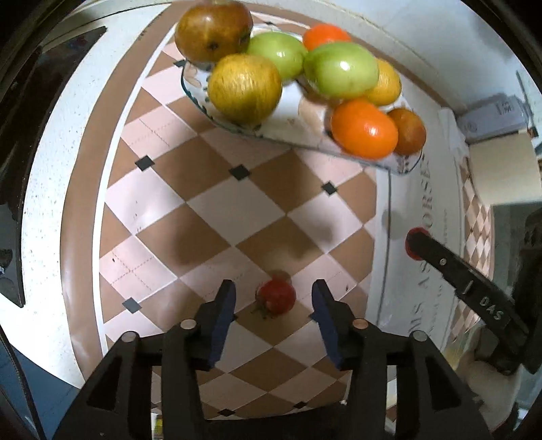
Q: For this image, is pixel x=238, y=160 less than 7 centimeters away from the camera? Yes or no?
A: No.
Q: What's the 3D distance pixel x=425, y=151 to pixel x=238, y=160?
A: Approx. 28.1 centimeters.
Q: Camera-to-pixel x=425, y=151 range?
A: Approx. 23.9 centimeters.
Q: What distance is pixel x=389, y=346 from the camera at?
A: Approx. 6.5 centimeters.
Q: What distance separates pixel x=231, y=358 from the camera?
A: Approx. 15.6 centimeters.
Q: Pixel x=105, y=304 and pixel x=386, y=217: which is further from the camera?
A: Pixel x=386, y=217.
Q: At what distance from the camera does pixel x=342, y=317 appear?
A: Approx. 8.2 centimeters.
